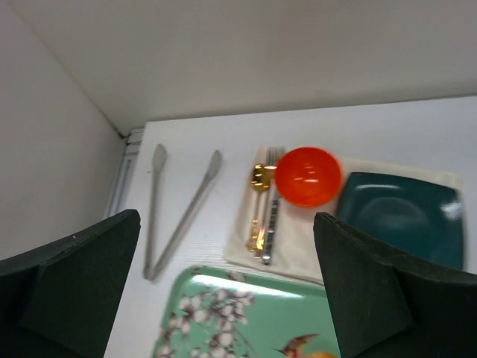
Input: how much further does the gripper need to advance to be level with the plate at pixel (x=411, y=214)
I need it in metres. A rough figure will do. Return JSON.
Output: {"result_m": 0.18}
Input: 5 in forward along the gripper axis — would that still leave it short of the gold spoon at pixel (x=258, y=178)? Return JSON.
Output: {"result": true}
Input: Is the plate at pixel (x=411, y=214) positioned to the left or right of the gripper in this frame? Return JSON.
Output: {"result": "right"}
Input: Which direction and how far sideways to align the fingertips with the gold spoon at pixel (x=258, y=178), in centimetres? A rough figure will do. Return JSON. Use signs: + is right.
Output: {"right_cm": 5}
